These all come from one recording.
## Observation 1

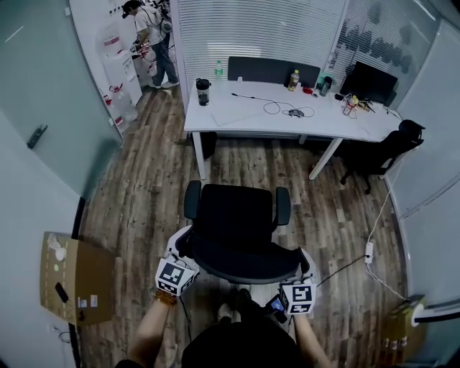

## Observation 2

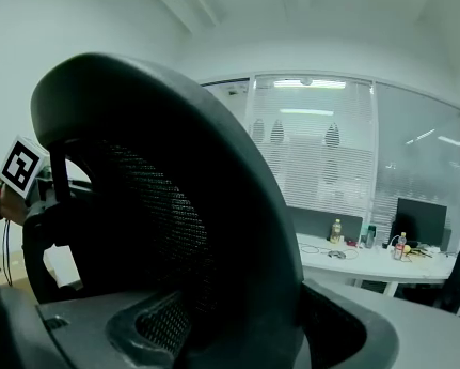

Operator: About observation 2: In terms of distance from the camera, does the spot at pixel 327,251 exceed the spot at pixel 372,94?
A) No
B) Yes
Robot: A
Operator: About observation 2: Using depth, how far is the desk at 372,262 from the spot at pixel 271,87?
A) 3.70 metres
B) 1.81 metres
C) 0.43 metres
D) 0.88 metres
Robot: B
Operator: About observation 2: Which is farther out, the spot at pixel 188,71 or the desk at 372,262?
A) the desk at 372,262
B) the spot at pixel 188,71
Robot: B
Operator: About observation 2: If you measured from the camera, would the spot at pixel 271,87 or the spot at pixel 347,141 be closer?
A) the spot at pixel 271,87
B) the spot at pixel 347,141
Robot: B
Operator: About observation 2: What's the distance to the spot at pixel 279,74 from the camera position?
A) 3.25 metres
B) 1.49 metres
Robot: B
